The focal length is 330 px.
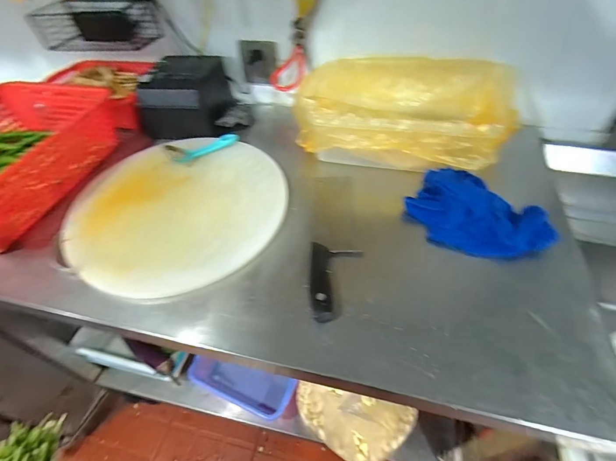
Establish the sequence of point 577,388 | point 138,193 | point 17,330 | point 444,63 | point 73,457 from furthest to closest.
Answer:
point 73,457, point 17,330, point 444,63, point 138,193, point 577,388

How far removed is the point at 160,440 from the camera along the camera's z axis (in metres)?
1.066

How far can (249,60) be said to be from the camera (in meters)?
0.738

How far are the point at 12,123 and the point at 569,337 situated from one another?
3.597 feet

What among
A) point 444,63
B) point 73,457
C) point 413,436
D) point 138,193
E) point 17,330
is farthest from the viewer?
point 73,457

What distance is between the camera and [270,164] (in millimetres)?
624

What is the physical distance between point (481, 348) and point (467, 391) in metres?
0.061

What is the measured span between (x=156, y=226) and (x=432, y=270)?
17.07 inches

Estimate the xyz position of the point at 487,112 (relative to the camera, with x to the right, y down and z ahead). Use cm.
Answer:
(34.6, -22.7, 63.3)

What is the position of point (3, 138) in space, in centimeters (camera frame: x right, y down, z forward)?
(-63.4, -19.1, 68.3)

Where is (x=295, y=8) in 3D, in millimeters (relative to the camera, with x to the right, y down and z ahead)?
(-25, -435, 644)

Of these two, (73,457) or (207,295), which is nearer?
(207,295)

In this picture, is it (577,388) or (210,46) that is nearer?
(577,388)

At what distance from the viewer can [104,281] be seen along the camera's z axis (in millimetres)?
479

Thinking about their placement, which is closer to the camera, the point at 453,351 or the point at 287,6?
the point at 453,351

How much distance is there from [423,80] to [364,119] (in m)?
0.213

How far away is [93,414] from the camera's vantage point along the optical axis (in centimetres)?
111.3

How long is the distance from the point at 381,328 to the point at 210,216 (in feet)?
1.075

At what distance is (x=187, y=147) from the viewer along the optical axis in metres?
0.652

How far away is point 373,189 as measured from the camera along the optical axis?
598 millimetres

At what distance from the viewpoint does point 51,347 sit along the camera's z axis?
87.2 cm

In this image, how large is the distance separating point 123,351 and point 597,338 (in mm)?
1108

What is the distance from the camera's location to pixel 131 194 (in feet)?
1.850
